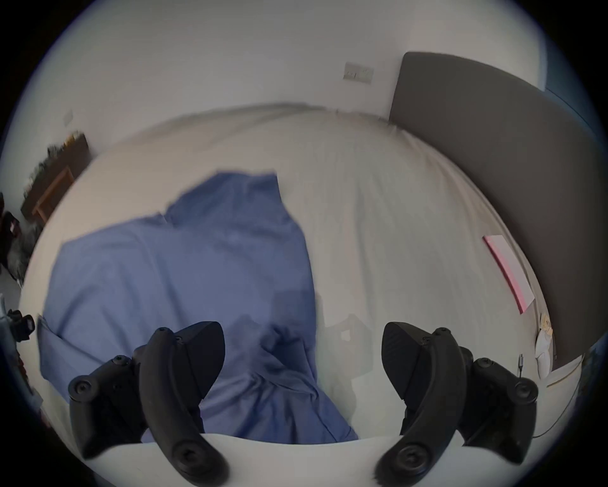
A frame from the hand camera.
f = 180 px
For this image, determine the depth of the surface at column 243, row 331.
16.5 centimetres
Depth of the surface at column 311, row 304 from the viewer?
18.9 centimetres
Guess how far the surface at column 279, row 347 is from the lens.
16.1 centimetres
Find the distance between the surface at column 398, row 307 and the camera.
19.5 centimetres
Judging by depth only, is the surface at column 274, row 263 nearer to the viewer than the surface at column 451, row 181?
Yes
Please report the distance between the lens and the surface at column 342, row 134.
53.6 centimetres
